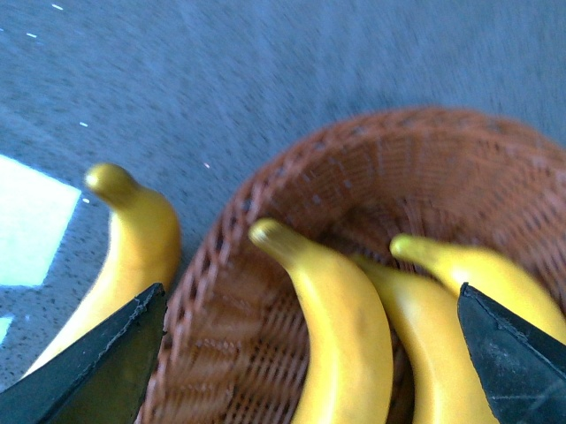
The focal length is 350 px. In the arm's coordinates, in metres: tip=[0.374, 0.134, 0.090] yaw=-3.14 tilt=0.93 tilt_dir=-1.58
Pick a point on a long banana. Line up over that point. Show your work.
Long banana: at (456, 264)
Going straight down, the gripper lands at: (289, 334)
Error right in the picture ≈ 0.096 m
Error up in the picture ≈ 0.038 m
Picture right, in the arm's axes = (cos(yaw), sin(yaw)) = (cos(-3.14), sin(-3.14)) = (-1.000, -0.002)
Picture up, in the arm's axes = (-sin(yaw), cos(yaw)) = (0.002, -1.000)
Move = error right · picture right + error up · picture up = 0.096 · (-1.000, -0.002) + 0.038 · (0.002, -1.000) = (-0.096, -0.038) m
New position = tip + move = (0.374, 0.134) + (-0.096, -0.038) = (0.278, 0.096) m
Distance to move = √((-0.096)² + (-0.038)²) = 0.103 m
Lined up before moving (within 0.02 m)? 0.103 ≥ 0.02, so no
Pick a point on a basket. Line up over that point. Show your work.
Basket: at (469, 177)
Going straight down, the gripper lands at: (289, 334)
Error right in the picture ≈ 0.099 m
Error up in the picture ≈ 0.083 m
Picture right, in the arm's axes = (cos(yaw), sin(yaw)) = (cos(-3.14), sin(-3.14)) = (-1.000, -0.002)
Picture up, in the arm's axes = (-sin(yaw), cos(yaw)) = (0.002, -1.000)
Move = error right · picture right + error up · picture up = 0.099 · (-1.000, -0.002) + 0.083 · (0.002, -1.000) = (-0.099, -0.083) m
New position = tip + move = (0.374, 0.134) + (-0.099, -0.083) = (0.275, 0.051) m
Distance to move = √((-0.099)² + (-0.083)²) = 0.129 m
Lined up before moving (within 0.02 m)? 0.129 ≥ 0.02, so no
